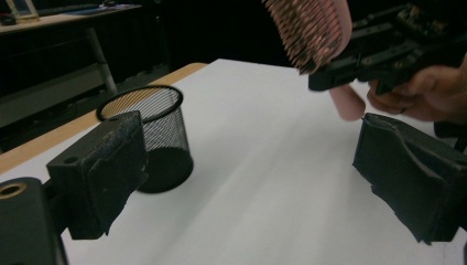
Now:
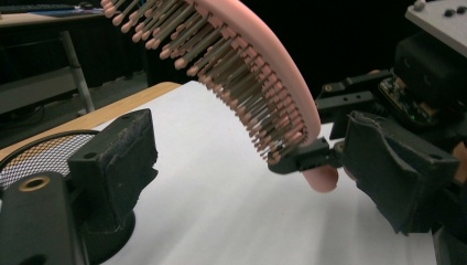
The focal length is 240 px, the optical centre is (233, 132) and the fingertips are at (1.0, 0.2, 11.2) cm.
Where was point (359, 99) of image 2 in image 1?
[380, 29]
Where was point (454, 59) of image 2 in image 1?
out of view
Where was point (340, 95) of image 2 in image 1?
[364, 28]
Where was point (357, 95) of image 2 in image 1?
[378, 26]
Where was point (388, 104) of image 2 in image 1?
[404, 29]
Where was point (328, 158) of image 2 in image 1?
[357, 72]
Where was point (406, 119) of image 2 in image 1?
[420, 36]
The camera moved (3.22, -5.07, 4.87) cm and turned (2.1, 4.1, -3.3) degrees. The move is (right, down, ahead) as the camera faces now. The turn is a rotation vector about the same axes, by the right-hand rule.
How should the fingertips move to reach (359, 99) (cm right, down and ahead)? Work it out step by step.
In image 1: (380, 29)
Lens distortion: small
Corrected for the turn = (380, 29) rotated by (-2.1, -4.1, 3.3) degrees = (361, 51)
Shift in y = 51 − 99 = -48 px
Pixels from centre = 51 − 132 = -81 px
Depth = (focal length × move down − pixels from centre × move ahead) / shift = (240 × (-5.07) − (-81) × 4.87) / (-48) = (-1216.8 − (-394.47)) / (-48) = -822.33 / (-48) = 17.1 cm
Right of the camera = (x − centre x) × depth / focal length = (359 − 233) × 17.1 / 240 = 9.0 cm
Down from the camera = (y − centre y) × depth / focal length = (99 − 132) × 17.1 / 240 = -2.4 cm
Offset = (right, down, depth) − fingertips = (9.0, -2.4, 17.1) − (1.0, 0.2, 11.2) = (8.0, -2.6, 5.9) cm
Between the fingers? no
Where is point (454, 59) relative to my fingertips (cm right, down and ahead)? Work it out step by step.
In image 1: out of view, so can't triangulate
Depth ≈ 13.4 cm
Right of the camera ≈ 12.5 cm
Down from the camera ≈ -4.1 cm
Offset = (right, down, depth) − fingertips = (12.5, -4.1, 13.4) − (1.0, 0.2, 11.2) = (11.5, -4.3, 2.2) cm
Between the fingers? no
